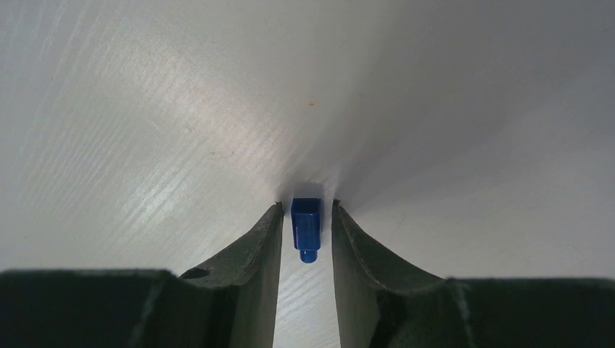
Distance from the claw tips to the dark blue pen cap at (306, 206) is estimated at 0.005 meters.
